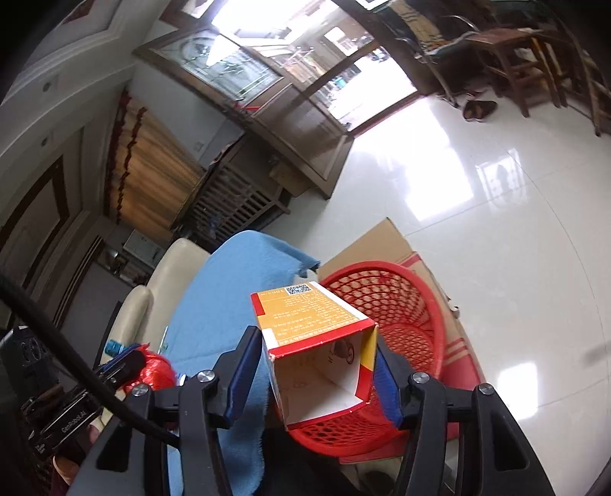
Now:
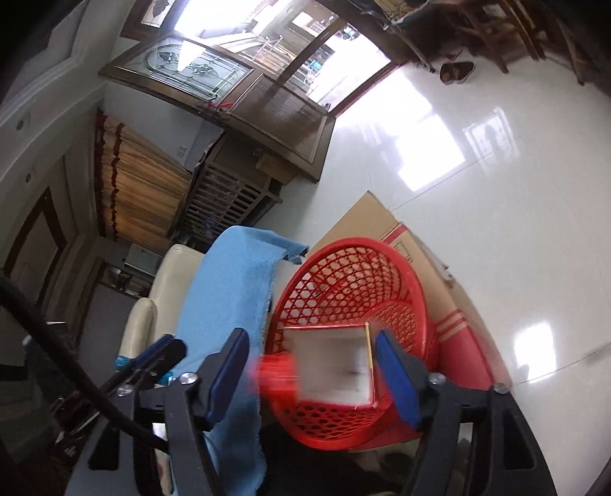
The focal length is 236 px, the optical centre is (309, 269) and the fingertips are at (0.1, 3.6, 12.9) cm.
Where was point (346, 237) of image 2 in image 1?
[371, 260]
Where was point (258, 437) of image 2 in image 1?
[260, 440]
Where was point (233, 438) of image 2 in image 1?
[235, 440]
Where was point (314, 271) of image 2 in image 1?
[334, 286]
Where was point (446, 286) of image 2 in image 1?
[452, 316]
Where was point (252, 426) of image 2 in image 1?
[256, 429]
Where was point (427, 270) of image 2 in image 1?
[437, 299]
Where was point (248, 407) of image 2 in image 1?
[254, 410]
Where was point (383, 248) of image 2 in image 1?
[408, 274]
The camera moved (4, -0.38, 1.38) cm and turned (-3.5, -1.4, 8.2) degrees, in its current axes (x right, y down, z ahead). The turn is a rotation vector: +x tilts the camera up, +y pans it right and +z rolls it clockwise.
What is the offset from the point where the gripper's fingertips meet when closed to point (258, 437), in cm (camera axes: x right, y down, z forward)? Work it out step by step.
Same point in image 1: (260, 440)
Lens distortion: too large to triangulate
Depth ~ 24.6 cm
Right of the camera ~ -6.6 cm
Down from the camera ~ 22.0 cm
From the fingertips = (right, down, depth) - fingertips = (-6.6, 22.0, 24.6) - (0.1, 3.6, 12.9) = (-6.7, 18.4, 11.7) cm
Between the fingers? no
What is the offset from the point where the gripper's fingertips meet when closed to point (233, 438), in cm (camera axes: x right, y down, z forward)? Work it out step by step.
Same point in image 1: (235, 440)
Lens distortion: too large to triangulate
Depth ~ 23.7 cm
Right of the camera ~ -9.9 cm
Down from the camera ~ 22.2 cm
From the fingertips = (right, down, depth) - fingertips = (-9.9, 22.2, 23.7) - (0.1, 3.6, 12.9) = (-10.0, 18.6, 10.8) cm
Between the fingers? no
